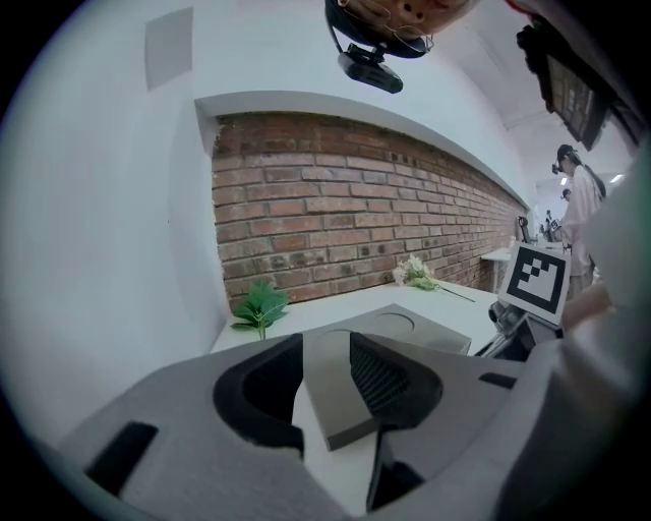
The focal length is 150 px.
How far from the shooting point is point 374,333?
239 mm

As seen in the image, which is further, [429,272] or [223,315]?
[429,272]

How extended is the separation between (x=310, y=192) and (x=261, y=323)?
0.431 metres

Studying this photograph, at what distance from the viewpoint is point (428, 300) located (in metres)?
0.418

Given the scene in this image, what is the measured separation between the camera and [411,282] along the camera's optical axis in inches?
21.24

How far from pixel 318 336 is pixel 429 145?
3.545 feet

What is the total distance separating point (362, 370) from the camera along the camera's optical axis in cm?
9.1

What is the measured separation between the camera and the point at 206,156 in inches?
14.38

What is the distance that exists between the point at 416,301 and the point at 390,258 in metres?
0.237

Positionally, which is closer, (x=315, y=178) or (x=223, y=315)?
(x=223, y=315)

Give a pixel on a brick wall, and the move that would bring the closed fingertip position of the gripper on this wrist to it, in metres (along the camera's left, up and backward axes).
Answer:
[357,214], offset (-0.112, 0.225, -0.452)

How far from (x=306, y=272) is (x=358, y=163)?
47.2cm

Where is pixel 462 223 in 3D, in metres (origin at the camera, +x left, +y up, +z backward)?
(-0.891, 0.235, -0.794)

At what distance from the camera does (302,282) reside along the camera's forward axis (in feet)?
1.699

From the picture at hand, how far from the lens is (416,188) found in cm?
64.8

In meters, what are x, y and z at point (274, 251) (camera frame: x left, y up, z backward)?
(0.168, 0.024, -0.482)

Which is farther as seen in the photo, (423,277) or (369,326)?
(423,277)

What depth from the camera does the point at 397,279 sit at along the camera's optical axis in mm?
568
